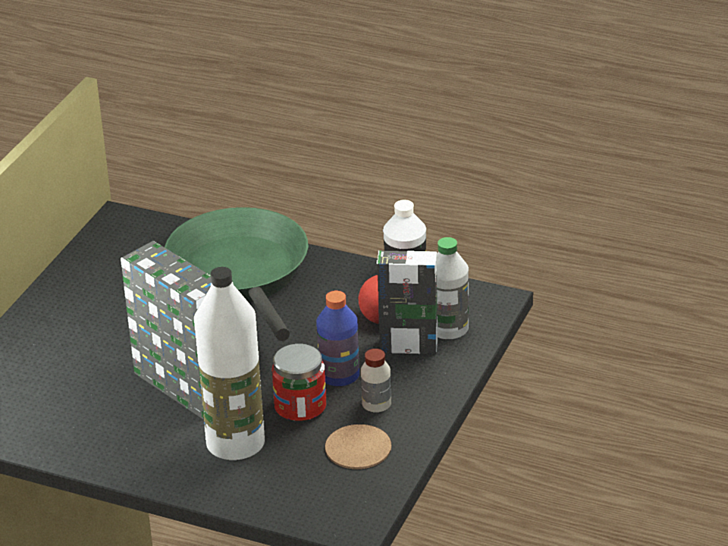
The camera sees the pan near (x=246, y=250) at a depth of 365 cm.
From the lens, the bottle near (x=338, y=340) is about 330 cm away.
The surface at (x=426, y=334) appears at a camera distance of 339 cm.
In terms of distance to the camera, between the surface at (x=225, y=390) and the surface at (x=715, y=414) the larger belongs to the surface at (x=715, y=414).
